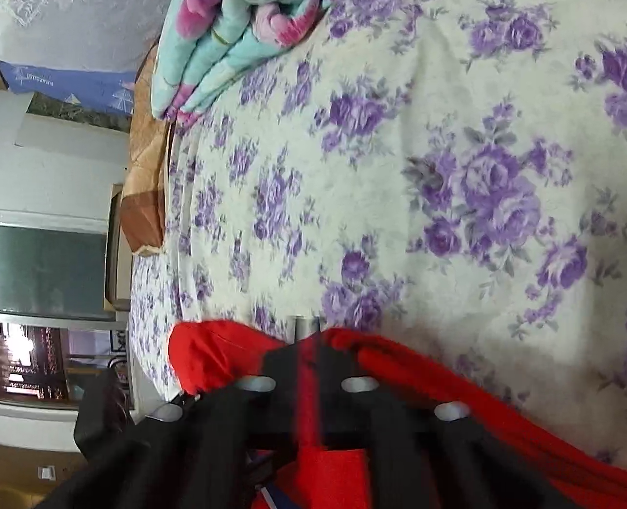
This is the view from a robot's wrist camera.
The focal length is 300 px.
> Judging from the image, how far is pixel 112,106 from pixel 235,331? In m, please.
Around 1.37 m, point to point.
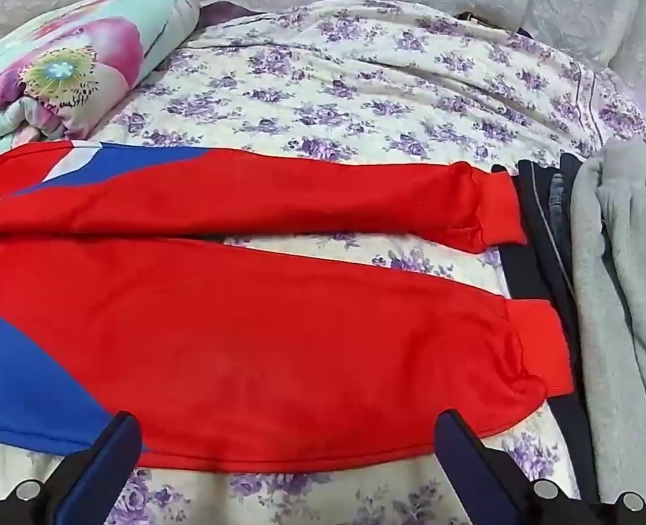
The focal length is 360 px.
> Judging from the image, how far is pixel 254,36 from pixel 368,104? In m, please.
Around 0.26 m, point to point.
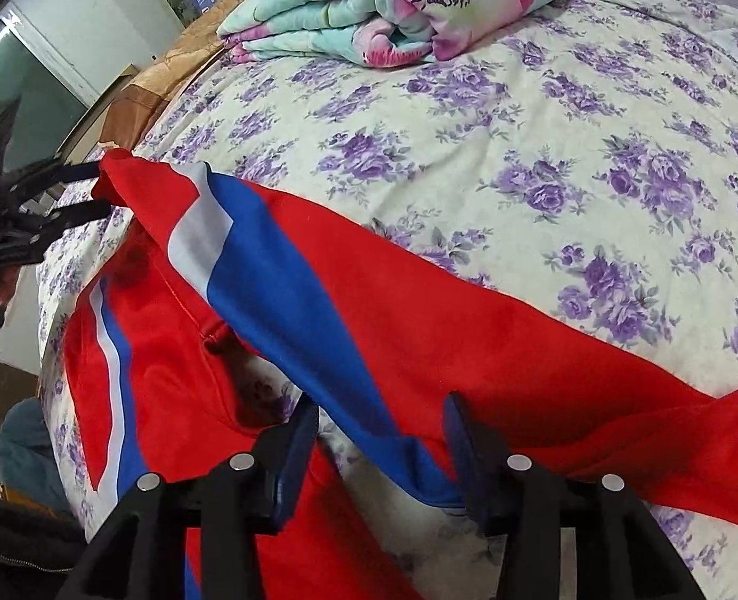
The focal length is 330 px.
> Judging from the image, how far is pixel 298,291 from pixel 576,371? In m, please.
Around 0.12 m, point to point.
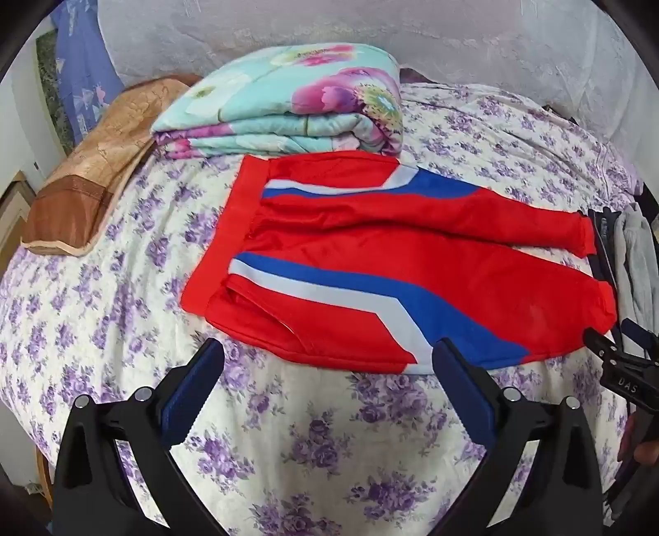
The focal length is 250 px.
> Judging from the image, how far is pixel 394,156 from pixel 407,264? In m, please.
Around 0.19 m, point to point.
